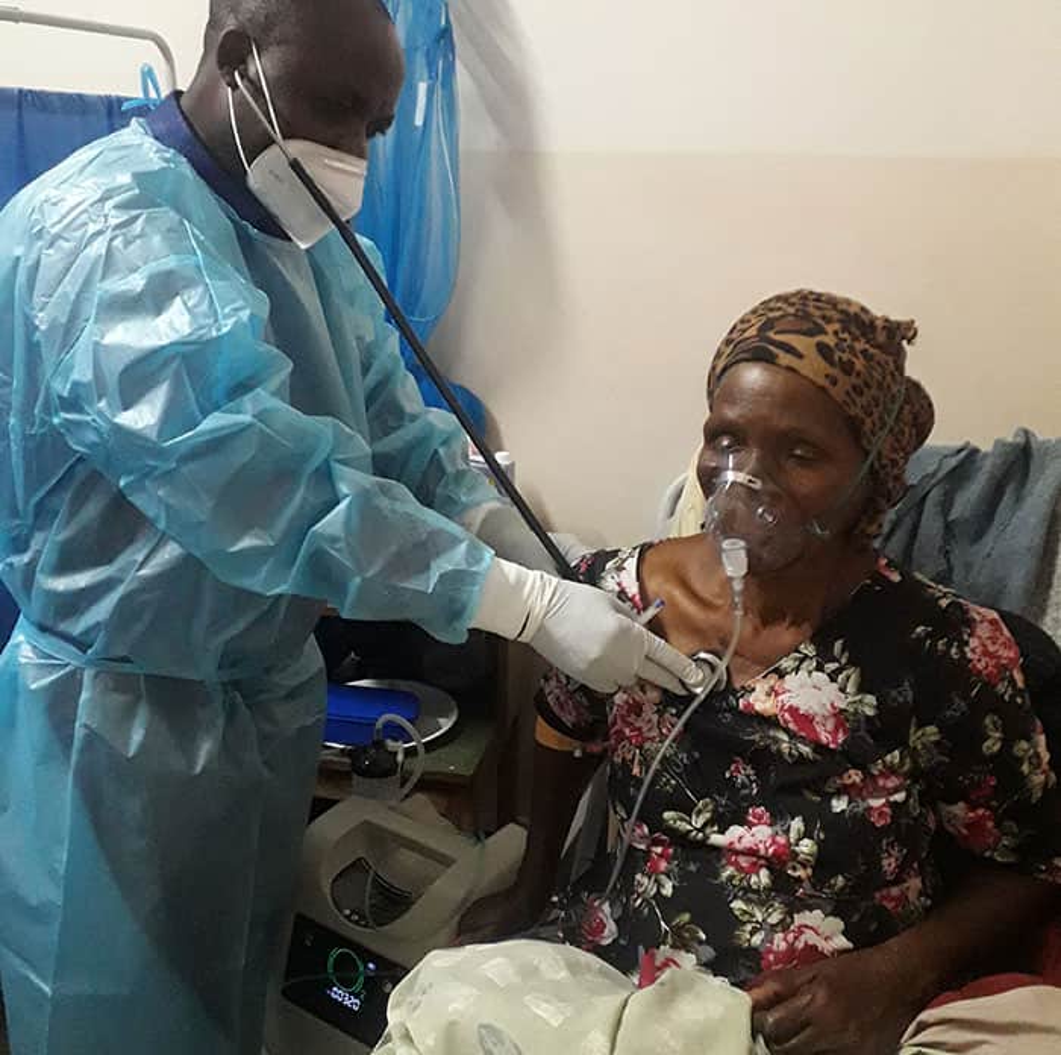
### The latex glove at [579, 631] is how far from the camera?
(A) 0.8 meters (B) 0.2 meters (C) 1.5 meters (D) 0.4 meters
C

### If I drew a straight line from the oxygen face mask at [760, 516] to the latex glove at [579, 631], how long would it be? I need it in m. Round it.
0.2 meters

### length the latex glove at [579, 631] please
(A) 0.4 meters (B) 0.2 meters
B

